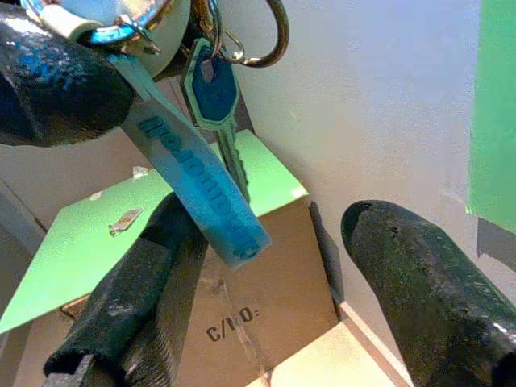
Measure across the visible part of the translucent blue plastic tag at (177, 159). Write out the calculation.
Physical size ≈ 1.3 cm
Edge pixels: (160, 173), (204, 139)
Size in the image = √((204 − 160)² + (173 − 139)²) = 56 px
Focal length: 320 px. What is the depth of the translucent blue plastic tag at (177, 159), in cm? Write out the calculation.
Depth = focal length × physical size / size in the image = 320 × 1.3 / 56 = 7.4 cm
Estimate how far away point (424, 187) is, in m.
0.356
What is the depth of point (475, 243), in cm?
32.0
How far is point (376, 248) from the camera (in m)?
0.082
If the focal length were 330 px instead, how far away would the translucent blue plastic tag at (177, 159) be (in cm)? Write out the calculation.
Depth = focal length × physical size / size in the image = 330 × 1.3 / 56 = 7.7 cm
